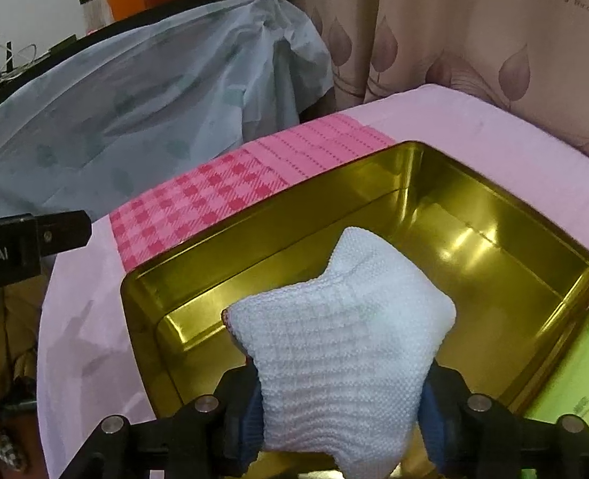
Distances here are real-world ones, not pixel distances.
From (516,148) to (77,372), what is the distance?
47.8cm

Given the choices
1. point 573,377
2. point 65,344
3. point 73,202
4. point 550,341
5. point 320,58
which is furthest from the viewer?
point 320,58

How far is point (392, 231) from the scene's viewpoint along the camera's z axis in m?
0.24

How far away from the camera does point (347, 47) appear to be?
49.3 centimetres

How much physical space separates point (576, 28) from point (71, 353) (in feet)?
1.98

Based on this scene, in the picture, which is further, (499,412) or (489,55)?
(489,55)

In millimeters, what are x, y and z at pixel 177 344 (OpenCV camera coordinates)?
(-77, 65, 194)

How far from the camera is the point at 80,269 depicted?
10.12 inches

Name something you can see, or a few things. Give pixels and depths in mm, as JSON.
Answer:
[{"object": "leaf-printed curtain", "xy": [582, 70], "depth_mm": 245}, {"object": "pale blue cover", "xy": [128, 106], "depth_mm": 610}, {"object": "gold tin", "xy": [480, 235], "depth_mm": 222}, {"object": "pink cloth", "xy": [528, 149], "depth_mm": 309}]

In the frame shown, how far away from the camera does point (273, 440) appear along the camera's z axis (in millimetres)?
90

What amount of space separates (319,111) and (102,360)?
79.7 centimetres

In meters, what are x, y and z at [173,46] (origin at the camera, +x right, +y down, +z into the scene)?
(-0.270, -0.407, 0.580)

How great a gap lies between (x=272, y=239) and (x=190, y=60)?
23.67 inches

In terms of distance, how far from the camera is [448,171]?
0.22m

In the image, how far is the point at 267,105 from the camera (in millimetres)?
717

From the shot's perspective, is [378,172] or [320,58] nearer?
[378,172]

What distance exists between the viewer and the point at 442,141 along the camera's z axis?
0.33 m

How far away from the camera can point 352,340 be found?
10.1cm
